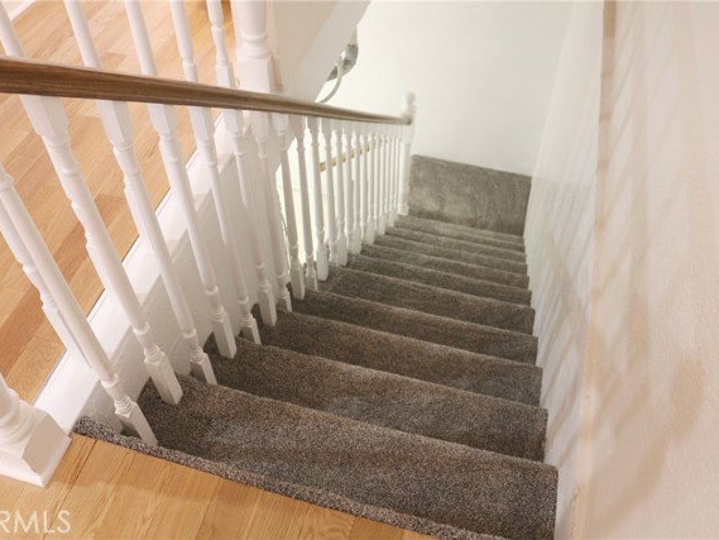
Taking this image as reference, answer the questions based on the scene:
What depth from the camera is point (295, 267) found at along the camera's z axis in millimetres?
2373

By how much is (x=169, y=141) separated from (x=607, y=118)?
4.78 ft

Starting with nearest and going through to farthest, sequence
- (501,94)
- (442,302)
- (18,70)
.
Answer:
1. (18,70)
2. (442,302)
3. (501,94)

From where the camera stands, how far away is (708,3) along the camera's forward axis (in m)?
1.26

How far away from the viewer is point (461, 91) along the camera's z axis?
5185mm

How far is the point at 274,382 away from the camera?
1.87 metres

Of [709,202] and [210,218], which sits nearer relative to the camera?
[709,202]

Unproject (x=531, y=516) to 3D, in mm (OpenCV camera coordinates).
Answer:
(419, 601, 1474)

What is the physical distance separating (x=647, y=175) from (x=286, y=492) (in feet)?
3.64

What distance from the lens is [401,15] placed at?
4840 mm

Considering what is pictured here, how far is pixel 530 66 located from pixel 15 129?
4.06 meters

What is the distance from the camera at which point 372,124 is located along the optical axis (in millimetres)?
3174

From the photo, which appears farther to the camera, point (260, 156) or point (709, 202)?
point (260, 156)

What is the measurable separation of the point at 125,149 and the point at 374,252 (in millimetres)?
2478

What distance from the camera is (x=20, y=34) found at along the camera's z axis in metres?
2.11

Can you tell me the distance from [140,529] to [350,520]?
0.42 meters

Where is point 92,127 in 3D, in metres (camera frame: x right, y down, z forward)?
(-0.84, -0.45, 1.91)

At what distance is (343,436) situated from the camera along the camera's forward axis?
1531 mm

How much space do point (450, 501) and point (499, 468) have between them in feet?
0.53

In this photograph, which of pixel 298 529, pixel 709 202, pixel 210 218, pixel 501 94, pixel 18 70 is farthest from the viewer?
pixel 501 94

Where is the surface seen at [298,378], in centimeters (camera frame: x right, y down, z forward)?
(-19, 34, 187)

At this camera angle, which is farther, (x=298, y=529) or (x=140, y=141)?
(x=140, y=141)

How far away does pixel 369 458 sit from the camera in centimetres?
149
